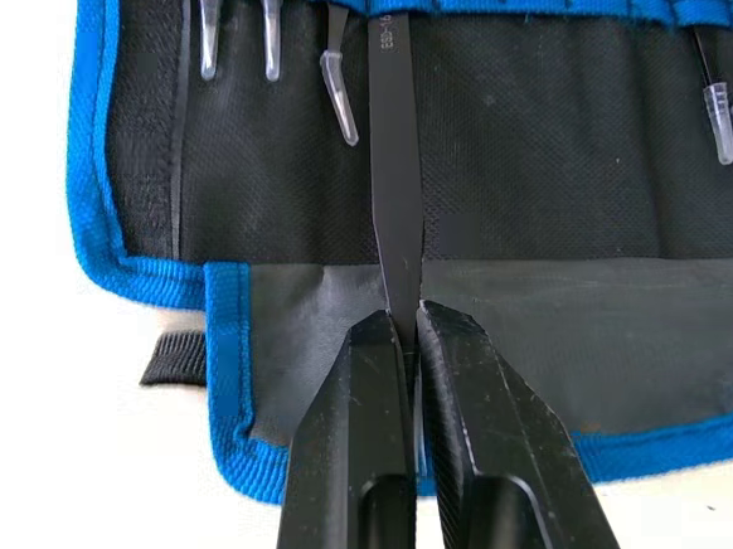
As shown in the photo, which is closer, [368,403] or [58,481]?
[368,403]

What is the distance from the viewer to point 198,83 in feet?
0.38

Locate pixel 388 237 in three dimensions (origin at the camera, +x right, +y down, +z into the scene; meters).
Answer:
(0.005, -0.008, 0.112)

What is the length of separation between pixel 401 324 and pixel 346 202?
0.04 meters

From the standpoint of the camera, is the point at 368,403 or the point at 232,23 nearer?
the point at 368,403

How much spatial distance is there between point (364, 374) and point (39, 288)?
8.2 cm

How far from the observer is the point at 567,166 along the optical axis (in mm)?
129

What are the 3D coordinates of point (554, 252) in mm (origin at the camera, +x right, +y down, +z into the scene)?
(48, -6, 126)

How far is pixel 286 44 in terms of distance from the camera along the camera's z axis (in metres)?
0.12

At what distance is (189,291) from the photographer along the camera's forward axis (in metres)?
0.11

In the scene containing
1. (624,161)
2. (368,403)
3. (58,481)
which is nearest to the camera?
(368,403)

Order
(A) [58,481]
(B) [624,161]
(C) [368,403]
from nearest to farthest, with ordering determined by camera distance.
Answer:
(C) [368,403], (A) [58,481], (B) [624,161]

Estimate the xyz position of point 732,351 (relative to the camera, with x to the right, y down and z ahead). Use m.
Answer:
(0.100, 0.021, 0.135)

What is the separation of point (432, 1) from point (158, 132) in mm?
79

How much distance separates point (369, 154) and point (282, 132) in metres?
0.02

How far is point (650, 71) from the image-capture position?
139 millimetres

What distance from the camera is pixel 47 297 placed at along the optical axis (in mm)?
108

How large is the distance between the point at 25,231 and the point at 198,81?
0.05 metres

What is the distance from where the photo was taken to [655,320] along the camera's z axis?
0.13 metres

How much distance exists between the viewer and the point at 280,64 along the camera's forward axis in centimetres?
12.1

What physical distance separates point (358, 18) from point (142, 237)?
7.9 cm

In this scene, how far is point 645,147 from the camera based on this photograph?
0.13m

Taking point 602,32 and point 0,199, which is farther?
point 602,32
